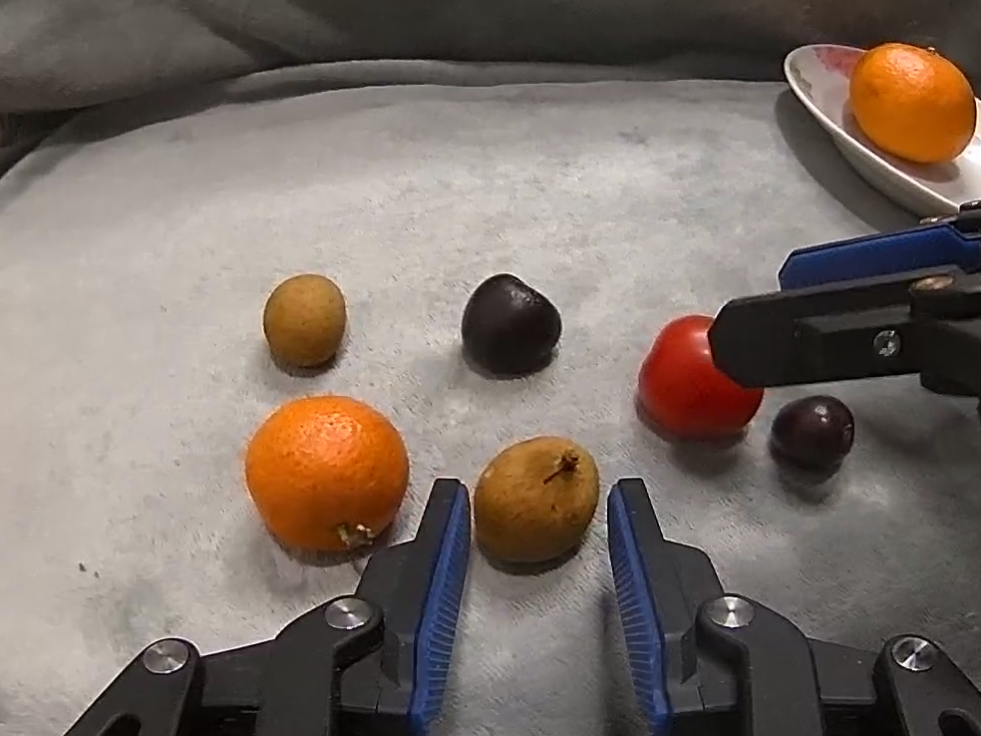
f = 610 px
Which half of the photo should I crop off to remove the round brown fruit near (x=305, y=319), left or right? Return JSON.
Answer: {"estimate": "left"}
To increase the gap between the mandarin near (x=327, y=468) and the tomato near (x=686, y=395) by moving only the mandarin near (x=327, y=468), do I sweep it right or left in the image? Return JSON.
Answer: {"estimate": "left"}
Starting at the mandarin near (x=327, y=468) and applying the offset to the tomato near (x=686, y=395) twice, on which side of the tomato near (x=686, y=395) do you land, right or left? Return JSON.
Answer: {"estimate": "right"}
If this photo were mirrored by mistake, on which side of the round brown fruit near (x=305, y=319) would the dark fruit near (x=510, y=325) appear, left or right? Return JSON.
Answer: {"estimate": "left"}
